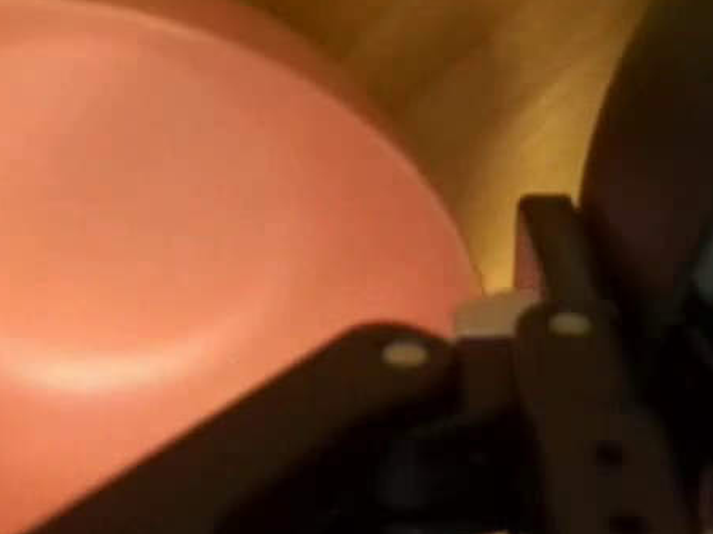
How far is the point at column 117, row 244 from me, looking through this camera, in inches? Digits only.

11.2

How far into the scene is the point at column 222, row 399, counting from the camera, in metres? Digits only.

0.307

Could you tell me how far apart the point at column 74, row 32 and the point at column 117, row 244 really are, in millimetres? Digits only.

59

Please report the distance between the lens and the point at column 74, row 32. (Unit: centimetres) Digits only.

24.6

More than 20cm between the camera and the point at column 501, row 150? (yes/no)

yes

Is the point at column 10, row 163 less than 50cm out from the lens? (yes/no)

yes

